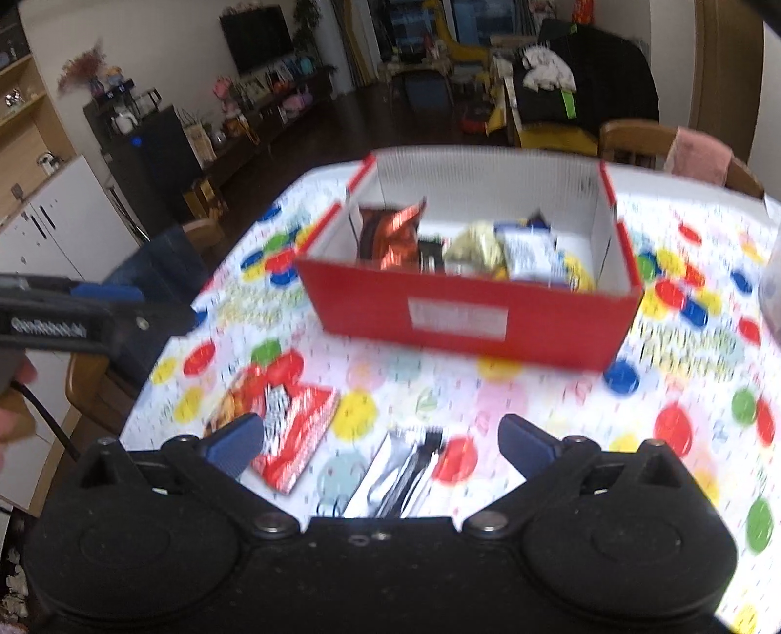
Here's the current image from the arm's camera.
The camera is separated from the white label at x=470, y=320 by 11.2 inches.
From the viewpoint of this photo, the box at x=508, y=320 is 10.6 inches away.
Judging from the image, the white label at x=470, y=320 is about 3.2 inches long.
